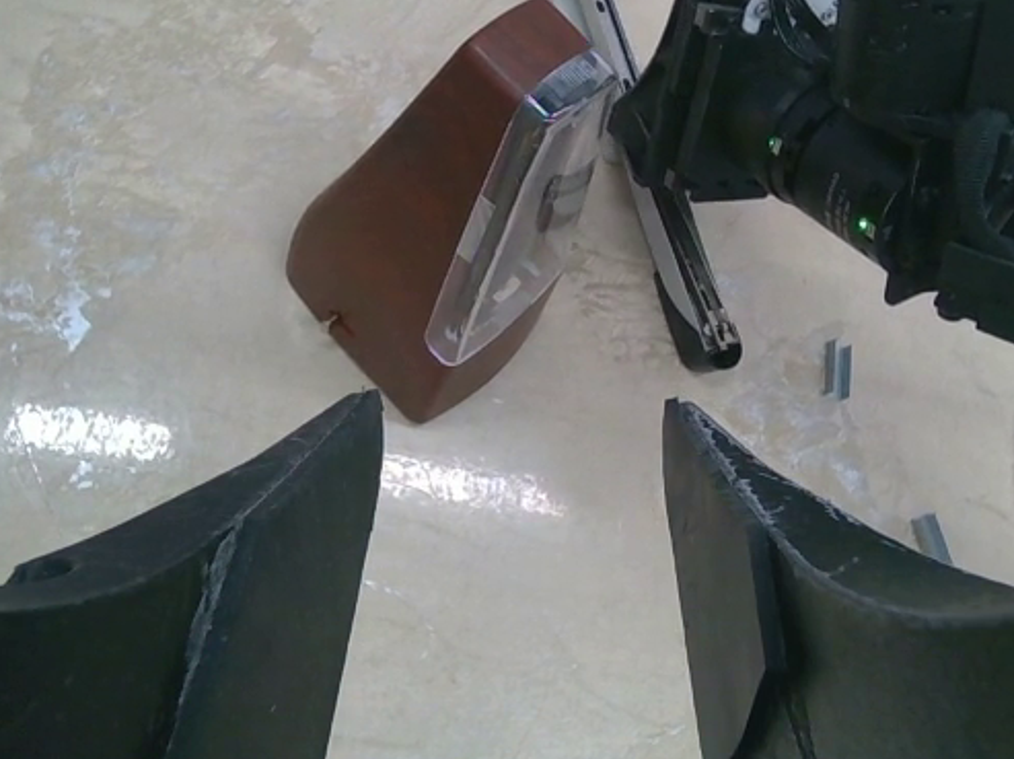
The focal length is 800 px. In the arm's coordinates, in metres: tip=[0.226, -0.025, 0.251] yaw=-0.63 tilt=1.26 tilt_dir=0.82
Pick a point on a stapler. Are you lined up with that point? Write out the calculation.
Stapler: at (675, 245)
Spot straight below the gripper: (345, 533)
Gap right in the image ≈ 0.162 m
Gap up in the image ≈ 0.159 m
Image right, in the arm's axes = (cos(yaw), sin(yaw)) = (cos(-0.63), sin(-0.63)) = (0.808, -0.589)
Image up, in the arm's axes = (-sin(yaw), cos(yaw)) = (0.589, 0.808)
Move = gap right · image right + gap up · image up = 0.162 · (0.808, -0.589) + 0.159 · (0.589, 0.808) = (0.225, 0.033) m
New position = tip + move = (0.226, -0.025) + (0.225, 0.033) = (0.451, 0.008) m
Length of the move = √(0.225² + 0.033²) = 0.227 m
Lined up (within 0.02 m)? 0.227 ≥ 0.02, so no
